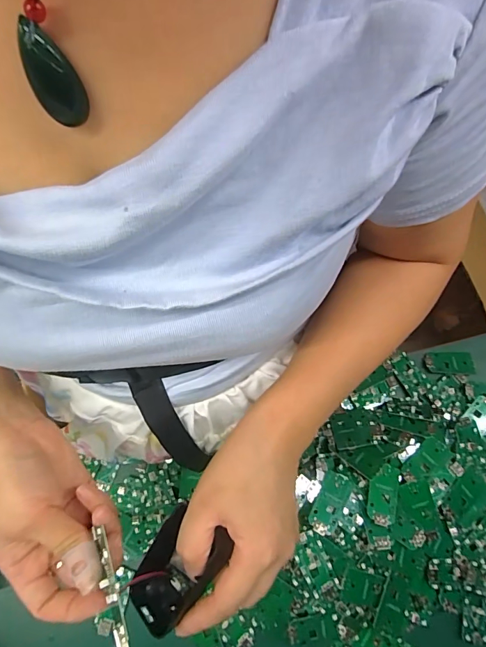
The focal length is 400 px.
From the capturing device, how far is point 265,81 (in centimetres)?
13.4

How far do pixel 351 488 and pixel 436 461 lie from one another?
107 millimetres

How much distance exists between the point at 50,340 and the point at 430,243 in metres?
0.261

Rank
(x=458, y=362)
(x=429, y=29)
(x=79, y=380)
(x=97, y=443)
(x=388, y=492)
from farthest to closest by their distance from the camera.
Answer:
(x=458, y=362) > (x=388, y=492) > (x=97, y=443) > (x=79, y=380) > (x=429, y=29)

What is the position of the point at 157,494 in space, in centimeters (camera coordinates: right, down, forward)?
(-10.0, 19.9, 46.7)

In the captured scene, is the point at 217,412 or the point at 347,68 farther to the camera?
the point at 217,412

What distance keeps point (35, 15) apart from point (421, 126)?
5.25 inches

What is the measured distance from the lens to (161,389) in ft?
0.962

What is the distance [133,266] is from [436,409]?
451 mm

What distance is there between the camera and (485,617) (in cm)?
43.8

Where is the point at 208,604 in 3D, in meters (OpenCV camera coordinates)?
(-0.020, 0.167, 0.237)

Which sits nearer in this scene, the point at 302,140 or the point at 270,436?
the point at 302,140

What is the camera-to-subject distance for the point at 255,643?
43.1 centimetres

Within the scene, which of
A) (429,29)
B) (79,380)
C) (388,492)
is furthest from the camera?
(388,492)

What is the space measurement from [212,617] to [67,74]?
27.9 centimetres

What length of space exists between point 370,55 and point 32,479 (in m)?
0.269

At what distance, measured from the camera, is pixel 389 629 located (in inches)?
15.79

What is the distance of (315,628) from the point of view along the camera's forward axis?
1.395 feet

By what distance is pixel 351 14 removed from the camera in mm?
131

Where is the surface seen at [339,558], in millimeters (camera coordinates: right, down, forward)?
(100, 244, 416)

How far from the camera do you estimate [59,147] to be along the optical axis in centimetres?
14.9

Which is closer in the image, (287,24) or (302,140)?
(287,24)

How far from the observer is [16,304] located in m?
0.179
